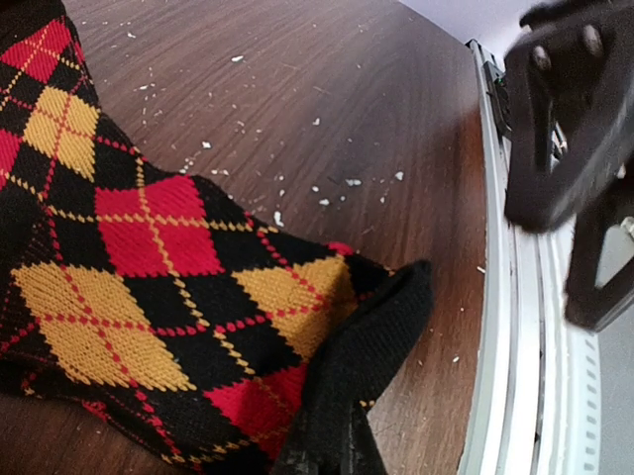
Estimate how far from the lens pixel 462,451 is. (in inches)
4.5 inches.
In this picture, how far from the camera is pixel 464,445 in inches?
4.6 inches.
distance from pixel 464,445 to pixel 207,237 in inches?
5.1 inches.
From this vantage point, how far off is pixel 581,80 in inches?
2.9 inches.
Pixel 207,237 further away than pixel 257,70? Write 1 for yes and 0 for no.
0
